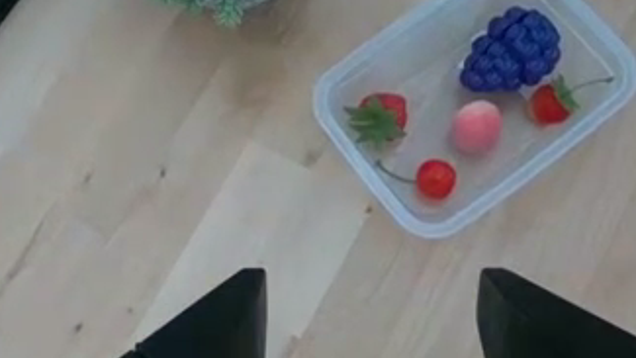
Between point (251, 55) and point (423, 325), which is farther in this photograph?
point (251, 55)

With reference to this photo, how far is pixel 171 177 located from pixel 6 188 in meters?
0.113

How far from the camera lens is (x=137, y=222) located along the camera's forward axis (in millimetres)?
415

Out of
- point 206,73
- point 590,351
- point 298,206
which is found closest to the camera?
point 590,351

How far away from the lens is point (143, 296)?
40.1 cm

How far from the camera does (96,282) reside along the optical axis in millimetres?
405

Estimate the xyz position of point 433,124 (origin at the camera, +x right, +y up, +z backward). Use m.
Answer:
(0.076, 0.036, -0.422)

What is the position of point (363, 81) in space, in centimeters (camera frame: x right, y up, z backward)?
(2.8, 6.2, -40.3)

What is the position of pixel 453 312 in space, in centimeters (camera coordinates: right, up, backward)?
(8.3, -8.2, -38.8)

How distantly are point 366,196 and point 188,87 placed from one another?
0.476 feet

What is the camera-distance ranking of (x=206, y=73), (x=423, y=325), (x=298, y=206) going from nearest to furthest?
(x=423, y=325)
(x=298, y=206)
(x=206, y=73)

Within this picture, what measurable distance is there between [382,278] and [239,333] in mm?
321

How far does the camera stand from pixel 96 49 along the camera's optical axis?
1.480ft

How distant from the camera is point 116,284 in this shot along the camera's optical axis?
405mm

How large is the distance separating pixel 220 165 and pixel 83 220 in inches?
3.82

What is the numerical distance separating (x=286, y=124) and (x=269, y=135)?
0.014m

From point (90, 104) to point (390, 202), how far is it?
8.83 inches

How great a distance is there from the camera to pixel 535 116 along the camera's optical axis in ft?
1.356

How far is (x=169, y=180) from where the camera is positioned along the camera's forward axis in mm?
422

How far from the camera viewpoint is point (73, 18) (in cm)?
45.9

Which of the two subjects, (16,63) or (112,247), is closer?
(112,247)

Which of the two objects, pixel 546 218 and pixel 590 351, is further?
pixel 546 218

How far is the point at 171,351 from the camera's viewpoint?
0.241ft
